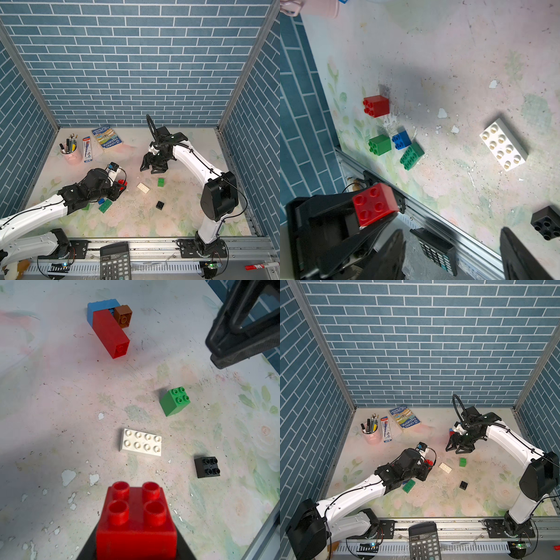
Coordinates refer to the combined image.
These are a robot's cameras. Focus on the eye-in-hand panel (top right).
Is it the spot at (327, 157) or the small blue square brick near (401, 140) that's closer to the camera? The small blue square brick near (401, 140)
Distance of the spot at (552, 13) relative to the spot at (287, 257)? No need to be exact. 337 millimetres
Of the two, the spot at (552, 13) and the spot at (534, 166), which is closest to the camera? The spot at (552, 13)
How distant is the spot at (523, 251) from the small blue square brick near (401, 140)? No need to be exact. 307 millimetres
How far apart are the spot at (295, 175) and the spot at (327, 157) in real space, point to point? No need to be exact. 110 millimetres
Relative to the spot at (287, 257), how far back does the spot at (444, 66) sit? No need to be exact. 77 millimetres
How far away does the spot at (295, 175) sit from the point where this was shot? No need to be exact. 679 millimetres
